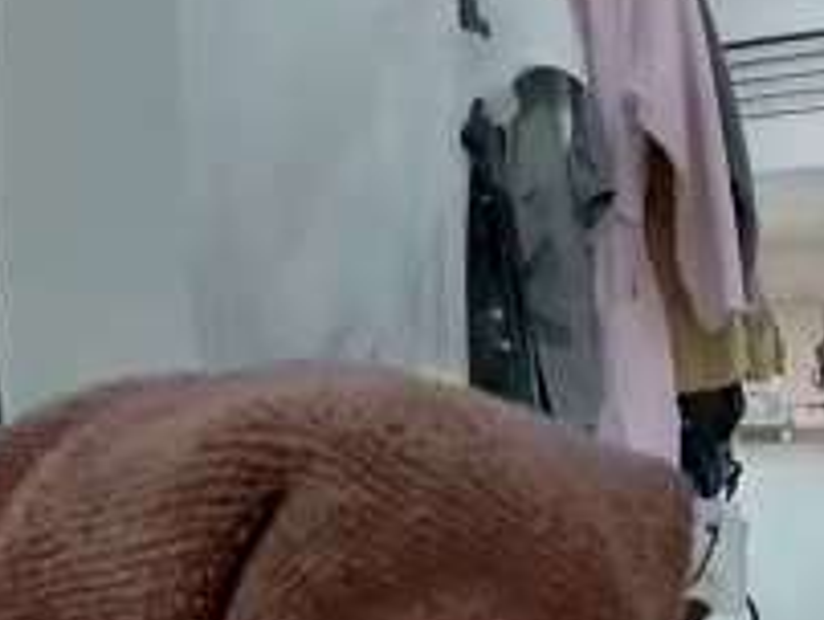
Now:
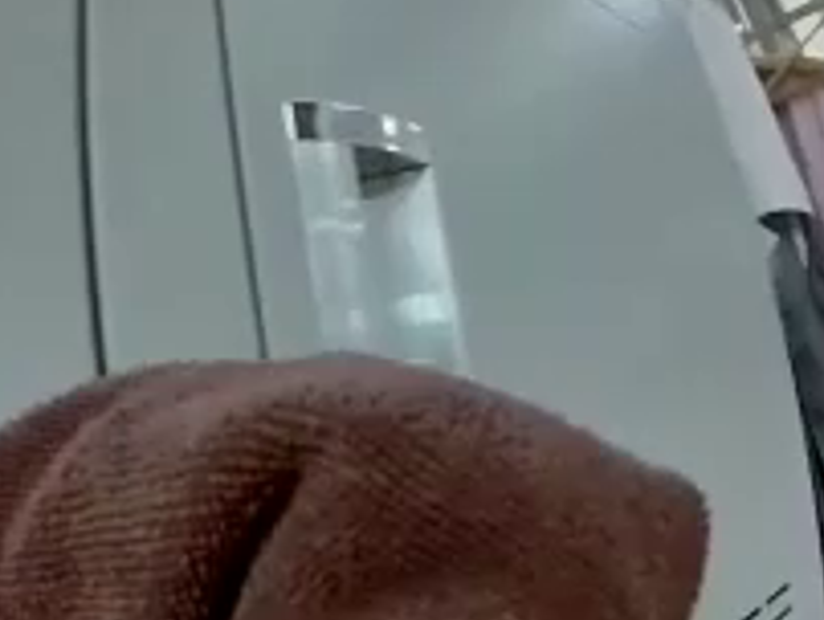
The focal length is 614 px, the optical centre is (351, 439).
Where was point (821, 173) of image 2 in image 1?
[607, 43]
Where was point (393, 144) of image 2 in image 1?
out of view
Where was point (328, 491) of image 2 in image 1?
moved
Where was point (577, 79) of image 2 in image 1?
out of view
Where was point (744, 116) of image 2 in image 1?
out of view
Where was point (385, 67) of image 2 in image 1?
out of view
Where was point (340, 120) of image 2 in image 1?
out of view
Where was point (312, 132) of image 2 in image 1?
out of view
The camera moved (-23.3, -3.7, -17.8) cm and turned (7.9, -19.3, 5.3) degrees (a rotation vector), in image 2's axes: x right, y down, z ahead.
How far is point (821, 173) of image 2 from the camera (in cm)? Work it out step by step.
In image 1: (607, 43)
Lens distortion: too large to triangulate
Depth by eye ≈ 77.4 cm
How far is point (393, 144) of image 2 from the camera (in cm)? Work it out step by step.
In image 1: out of view, so can't triangulate
Depth by eye ≈ 14.7 cm
